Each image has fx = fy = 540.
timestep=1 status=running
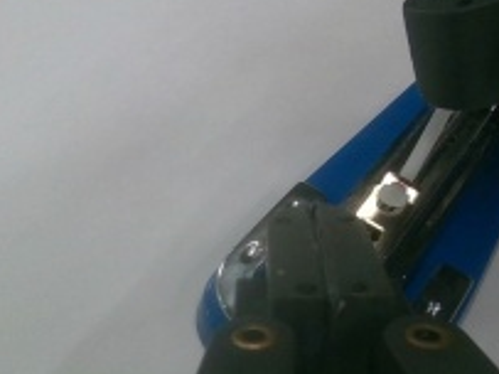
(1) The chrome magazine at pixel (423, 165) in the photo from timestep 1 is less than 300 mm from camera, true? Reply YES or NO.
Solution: YES.
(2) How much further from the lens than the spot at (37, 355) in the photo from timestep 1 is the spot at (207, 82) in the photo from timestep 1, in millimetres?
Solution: Roughly 75 mm.
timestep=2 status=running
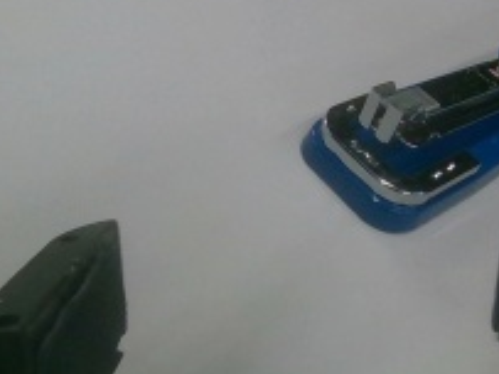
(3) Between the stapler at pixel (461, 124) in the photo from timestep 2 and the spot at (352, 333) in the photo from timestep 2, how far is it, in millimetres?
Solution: Roughly 97 mm.
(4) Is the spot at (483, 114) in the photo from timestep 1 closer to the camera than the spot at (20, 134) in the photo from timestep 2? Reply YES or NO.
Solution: YES.
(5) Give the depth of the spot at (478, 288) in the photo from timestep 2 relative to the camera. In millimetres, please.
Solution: Roughly 185 mm.
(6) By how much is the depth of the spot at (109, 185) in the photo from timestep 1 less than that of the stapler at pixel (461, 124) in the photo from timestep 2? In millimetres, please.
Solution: 40 mm.
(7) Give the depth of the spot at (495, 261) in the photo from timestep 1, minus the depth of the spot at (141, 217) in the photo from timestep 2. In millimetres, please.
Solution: -27 mm.
